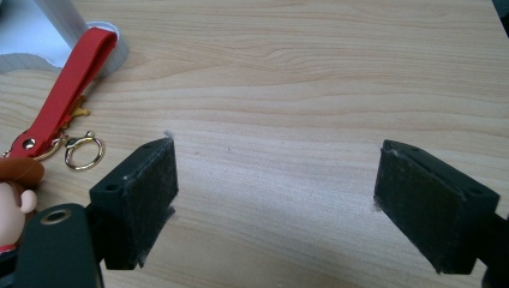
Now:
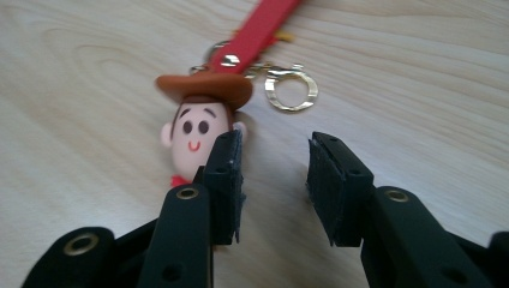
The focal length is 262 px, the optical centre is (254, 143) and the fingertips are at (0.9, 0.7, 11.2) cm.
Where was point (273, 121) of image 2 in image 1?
[70, 181]
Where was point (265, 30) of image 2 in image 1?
[60, 111]
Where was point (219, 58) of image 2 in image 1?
[18, 143]
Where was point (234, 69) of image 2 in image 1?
[33, 148]
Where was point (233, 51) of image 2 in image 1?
[31, 134]
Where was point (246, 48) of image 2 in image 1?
[43, 130]
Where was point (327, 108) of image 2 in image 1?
[112, 159]
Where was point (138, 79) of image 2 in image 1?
out of view
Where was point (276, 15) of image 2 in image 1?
[68, 95]
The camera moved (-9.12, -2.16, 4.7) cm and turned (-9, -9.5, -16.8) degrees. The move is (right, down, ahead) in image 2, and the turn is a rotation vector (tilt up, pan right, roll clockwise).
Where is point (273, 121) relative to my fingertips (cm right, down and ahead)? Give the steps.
In image 1: (70, 181)
Lens distortion: small
With the camera's turn undone = (70, 181) rotated by (9, 9.5, 16.8) degrees = (130, 95)
Disparity in x = 130 - 273 = -143 px
Pixels from centre = 130 - 254 = -124 px
Depth = (focal length × move right - pixels from centre × move ahead) / disparity = (262 × (-9.12) - (-124) × 4.7) / (-143) = (-2389.44 - (-582.8)) / (-143) = -1806.64 / (-143) = 12.6 cm
Right of the camera = (x - centre x) × depth / focal length = (273 - 254) × 12.6 / 262 = 0.9 cm
Down from the camera = (y - centre y) × depth / focal length = (121 - 143) × 12.6 / 262 = -1.1 cm
From the fingertips = (right, down, depth) - fingertips = (0.9, -1.1, 12.6) - (0.9, 0.7, 11.2) = (0.0, -1.8, 1.4) cm
Would the fingertips close on that exact spot? no
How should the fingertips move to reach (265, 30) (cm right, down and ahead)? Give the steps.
In image 1: (60, 111)
Lens distortion: small
With the camera's turn undone = (60, 111) rotated by (9, 9.5, 16.8) degrees = (135, 27)
Disparity in x = 135 - 265 = -130 px
Pixels from centre = 135 - 254 = -119 px
Depth = (focal length × move right - pixels from centre × move ahead) / disparity = (262 × (-9.12) - (-119) × 4.7) / (-130) = (-2389.44 - (-559.3)) / (-130) = -1830.14 / (-130) = 14.1 cm
Right of the camera = (x - centre x) × depth / focal length = (265 - 254) × 14.1 / 262 = 0.6 cm
Down from the camera = (y - centre y) × depth / focal length = (30 - 143) × 14.1 / 262 = -6.1 cm
From the fingertips = (right, down, depth) - fingertips = (0.6, -6.1, 14.1) - (0.9, 0.7, 11.2) = (-0.3, -6.8, 2.9) cm
Would the fingertips close on that exact spot? no
